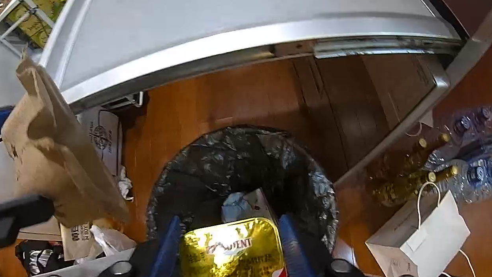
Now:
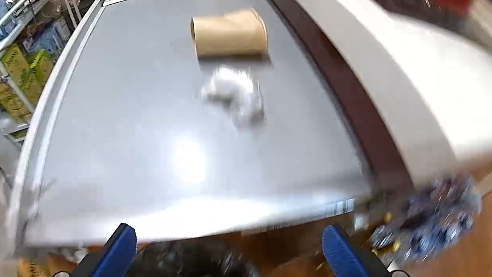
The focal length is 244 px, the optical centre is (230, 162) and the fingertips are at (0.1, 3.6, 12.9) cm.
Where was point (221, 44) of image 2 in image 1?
out of view
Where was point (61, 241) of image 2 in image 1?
[94, 92]
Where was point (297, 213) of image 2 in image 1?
[376, 38]
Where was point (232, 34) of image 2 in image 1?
out of view
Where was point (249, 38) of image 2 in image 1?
out of view
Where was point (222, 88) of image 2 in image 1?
out of view
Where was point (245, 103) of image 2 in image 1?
out of view
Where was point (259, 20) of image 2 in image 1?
out of view
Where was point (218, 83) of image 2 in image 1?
out of view
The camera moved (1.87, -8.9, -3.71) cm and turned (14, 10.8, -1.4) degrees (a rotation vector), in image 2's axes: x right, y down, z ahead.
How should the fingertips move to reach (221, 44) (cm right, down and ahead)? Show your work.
Match in image 1: out of view, so can't triangulate
Depth by eye ≈ 27.0 cm
Right of the camera ≈ -1.1 cm
Down from the camera ≈ -14.2 cm
From the fingertips = (right, down, depth) - fingertips = (-1.1, -14.2, 27.0) - (0.1, 3.6, 12.9) = (-1.2, -17.8, 14.1) cm
Between the fingers? no
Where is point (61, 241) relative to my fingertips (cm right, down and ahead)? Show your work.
Match in image 1: (94, 92)
Lens distortion: too large to triangulate
Depth by eye ≈ 17.7 cm
Right of the camera ≈ -15.7 cm
Down from the camera ≈ 7.3 cm
From the fingertips = (right, down, depth) - fingertips = (-15.7, 7.3, 17.7) - (0.1, 3.6, 12.9) = (-15.8, 3.7, 4.8) cm
Between the fingers? no
